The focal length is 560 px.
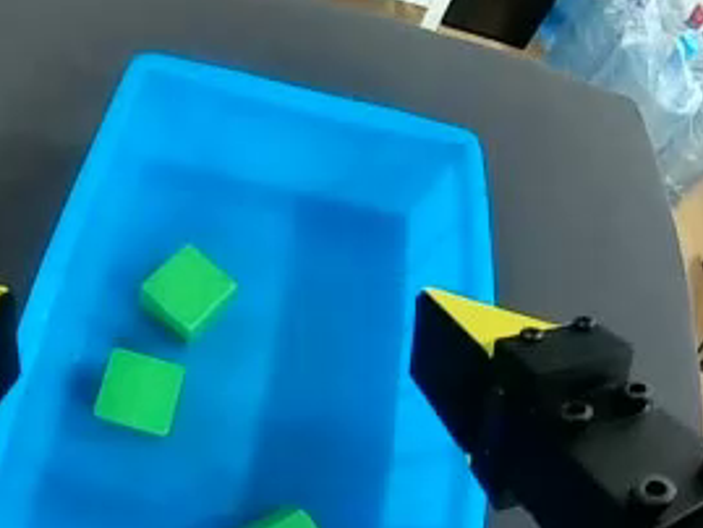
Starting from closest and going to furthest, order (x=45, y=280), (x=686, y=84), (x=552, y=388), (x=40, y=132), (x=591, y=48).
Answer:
(x=552, y=388) < (x=45, y=280) < (x=40, y=132) < (x=686, y=84) < (x=591, y=48)

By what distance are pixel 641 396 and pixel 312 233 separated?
0.228m

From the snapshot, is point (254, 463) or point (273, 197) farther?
point (273, 197)

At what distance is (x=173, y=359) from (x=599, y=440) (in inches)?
8.12

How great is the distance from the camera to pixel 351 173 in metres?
0.276

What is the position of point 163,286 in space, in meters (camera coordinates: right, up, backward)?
(-0.080, -0.012, -0.230)

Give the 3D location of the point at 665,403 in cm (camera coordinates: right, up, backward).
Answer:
(21.5, -11.0, -32.8)

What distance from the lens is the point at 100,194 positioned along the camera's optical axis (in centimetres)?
20.2

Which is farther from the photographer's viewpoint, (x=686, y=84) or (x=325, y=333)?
(x=686, y=84)

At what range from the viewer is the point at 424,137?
0.823ft

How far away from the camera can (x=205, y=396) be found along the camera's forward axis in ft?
0.786

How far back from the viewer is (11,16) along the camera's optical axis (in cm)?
28.6

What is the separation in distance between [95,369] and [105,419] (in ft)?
0.112

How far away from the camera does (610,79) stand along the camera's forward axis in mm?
1275

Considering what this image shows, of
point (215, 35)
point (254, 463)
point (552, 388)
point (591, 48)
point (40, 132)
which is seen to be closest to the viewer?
point (552, 388)

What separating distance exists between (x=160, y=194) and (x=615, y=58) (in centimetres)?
133.5

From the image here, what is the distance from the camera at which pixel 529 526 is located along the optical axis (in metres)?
0.267

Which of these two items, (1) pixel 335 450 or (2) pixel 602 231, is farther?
(2) pixel 602 231

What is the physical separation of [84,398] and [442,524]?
0.155 meters

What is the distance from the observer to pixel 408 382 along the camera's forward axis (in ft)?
0.879

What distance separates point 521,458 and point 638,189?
39.4 cm

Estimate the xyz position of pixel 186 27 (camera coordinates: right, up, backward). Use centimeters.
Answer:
(-10.7, 15.5, -32.8)

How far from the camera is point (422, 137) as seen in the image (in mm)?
251
